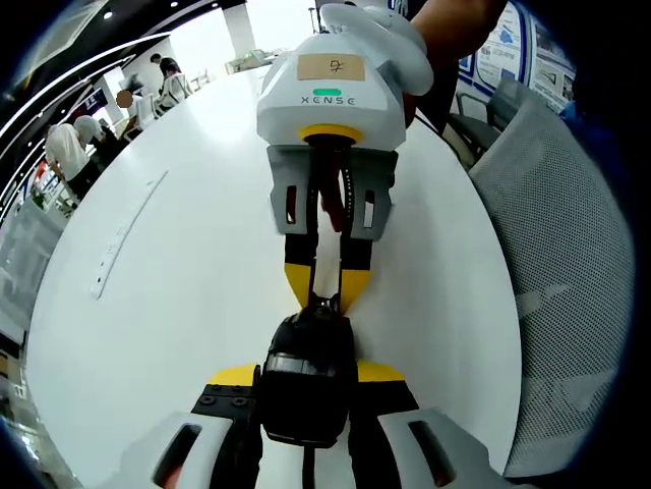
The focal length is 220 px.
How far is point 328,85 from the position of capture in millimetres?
63

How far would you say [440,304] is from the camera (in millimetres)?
175

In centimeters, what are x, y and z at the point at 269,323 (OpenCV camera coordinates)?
(-4.0, 5.8, 18.3)

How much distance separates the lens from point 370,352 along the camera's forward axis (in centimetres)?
16.2

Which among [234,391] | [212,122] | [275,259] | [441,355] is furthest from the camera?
[212,122]

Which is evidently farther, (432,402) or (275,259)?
(275,259)

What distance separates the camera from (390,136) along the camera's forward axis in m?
0.078

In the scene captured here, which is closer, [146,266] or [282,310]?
[282,310]

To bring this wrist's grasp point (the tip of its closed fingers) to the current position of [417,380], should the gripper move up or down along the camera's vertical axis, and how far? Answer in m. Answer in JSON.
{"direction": "down", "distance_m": 0.043}

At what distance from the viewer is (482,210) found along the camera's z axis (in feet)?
0.744

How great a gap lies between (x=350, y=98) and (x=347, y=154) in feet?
0.227

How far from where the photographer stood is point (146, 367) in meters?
0.163

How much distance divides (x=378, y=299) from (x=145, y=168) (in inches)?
23.81

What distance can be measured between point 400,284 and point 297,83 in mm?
179

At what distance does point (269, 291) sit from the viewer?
7.85 inches

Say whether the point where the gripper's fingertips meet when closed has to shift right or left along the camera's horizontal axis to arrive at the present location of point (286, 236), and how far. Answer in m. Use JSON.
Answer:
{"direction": "left", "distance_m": 0.024}

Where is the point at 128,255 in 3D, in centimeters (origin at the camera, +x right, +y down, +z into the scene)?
(-29.2, -0.5, 24.9)

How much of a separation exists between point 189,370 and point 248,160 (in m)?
0.313

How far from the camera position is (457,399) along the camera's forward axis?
12.7 centimetres

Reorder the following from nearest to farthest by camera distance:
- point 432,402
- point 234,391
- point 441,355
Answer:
point 234,391 < point 432,402 < point 441,355

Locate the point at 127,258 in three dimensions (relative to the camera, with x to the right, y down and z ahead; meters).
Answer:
(-0.291, 0.000, 0.246)

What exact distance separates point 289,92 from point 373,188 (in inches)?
3.51

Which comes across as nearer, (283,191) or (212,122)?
(283,191)

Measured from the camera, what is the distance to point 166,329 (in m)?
0.186

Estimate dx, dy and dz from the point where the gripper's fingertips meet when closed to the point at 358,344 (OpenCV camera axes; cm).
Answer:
(3.4, 1.3, 5.2)

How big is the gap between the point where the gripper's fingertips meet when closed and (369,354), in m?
0.066

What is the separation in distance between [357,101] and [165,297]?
0.258 metres
